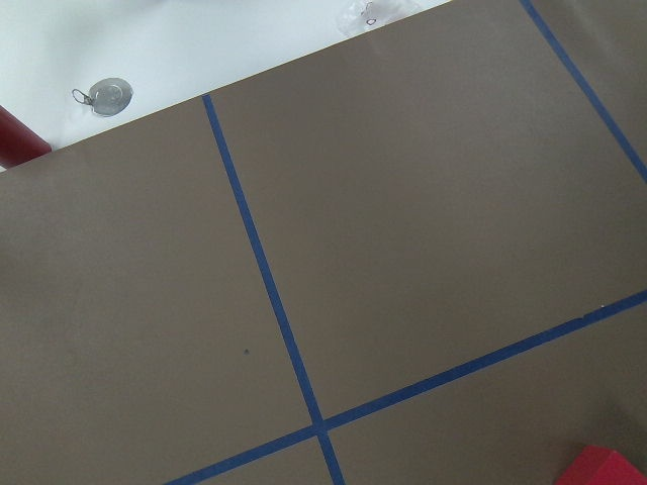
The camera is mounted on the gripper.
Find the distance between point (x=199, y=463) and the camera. 44.3 cm
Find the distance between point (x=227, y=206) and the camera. 52.3 cm
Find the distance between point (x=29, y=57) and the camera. 74.1 cm
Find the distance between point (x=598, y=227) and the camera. 47.4 cm
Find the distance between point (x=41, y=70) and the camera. 73.1 cm
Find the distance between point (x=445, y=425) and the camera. 43.2 cm
